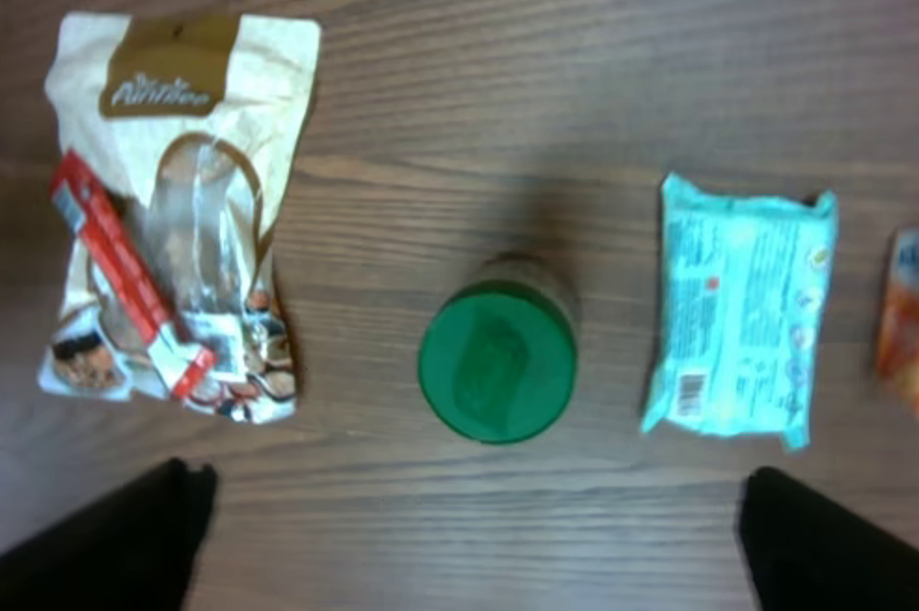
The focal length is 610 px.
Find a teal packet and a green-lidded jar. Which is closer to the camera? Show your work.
Teal packet: at (748, 246), depth ~ 27.5 cm
Green-lidded jar: at (500, 339), depth ~ 24.4 cm
Compare the depths: 24.4 < 27.5
Closer to the camera: green-lidded jar
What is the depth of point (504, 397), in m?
0.246
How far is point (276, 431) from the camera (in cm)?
36.7
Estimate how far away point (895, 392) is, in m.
0.272
